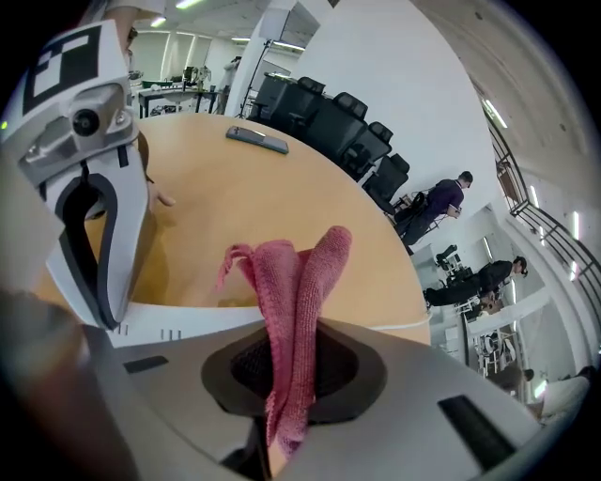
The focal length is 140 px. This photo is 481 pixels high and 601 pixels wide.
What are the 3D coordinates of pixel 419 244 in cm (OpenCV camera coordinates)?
(232.4, -3.4, 224.1)

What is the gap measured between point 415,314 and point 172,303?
1.604ft

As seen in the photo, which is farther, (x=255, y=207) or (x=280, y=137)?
(x=280, y=137)

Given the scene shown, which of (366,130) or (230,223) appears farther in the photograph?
(366,130)

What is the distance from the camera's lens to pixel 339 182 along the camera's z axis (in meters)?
0.431

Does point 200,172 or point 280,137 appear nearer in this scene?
point 200,172

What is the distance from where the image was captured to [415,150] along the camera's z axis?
5.095 feet

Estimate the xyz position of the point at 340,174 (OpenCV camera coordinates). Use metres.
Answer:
(0.157, -0.269, 0.483)

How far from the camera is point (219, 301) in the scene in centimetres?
13.1

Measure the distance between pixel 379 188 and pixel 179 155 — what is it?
248.8cm

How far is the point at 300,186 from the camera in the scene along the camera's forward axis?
1.004 ft

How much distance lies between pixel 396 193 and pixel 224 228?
2.738 meters

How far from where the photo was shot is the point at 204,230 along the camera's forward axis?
15.9 centimetres

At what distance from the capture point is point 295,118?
3.284 ft

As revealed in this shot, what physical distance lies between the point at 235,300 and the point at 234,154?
0.292m

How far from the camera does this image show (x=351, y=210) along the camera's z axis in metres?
0.368

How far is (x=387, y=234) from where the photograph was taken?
416mm
